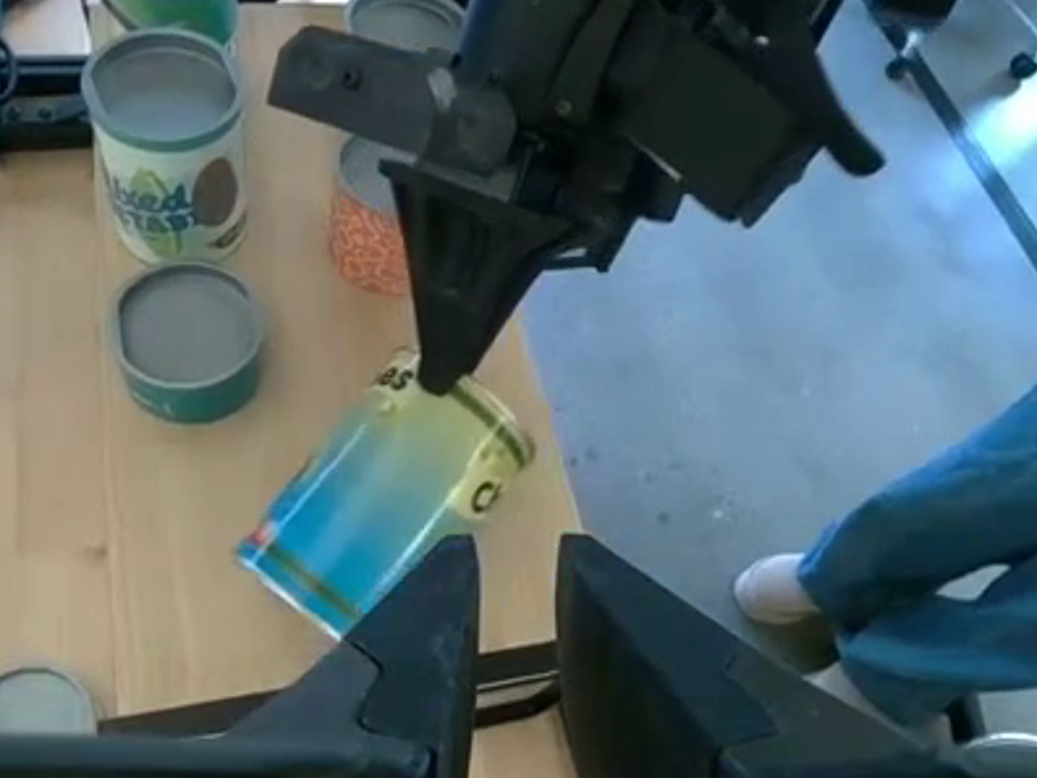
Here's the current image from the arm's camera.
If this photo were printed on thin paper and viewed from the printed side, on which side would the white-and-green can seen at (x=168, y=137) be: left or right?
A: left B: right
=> A
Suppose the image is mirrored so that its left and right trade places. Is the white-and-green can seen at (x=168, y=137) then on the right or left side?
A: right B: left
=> A
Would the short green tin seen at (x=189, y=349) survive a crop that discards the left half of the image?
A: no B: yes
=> A
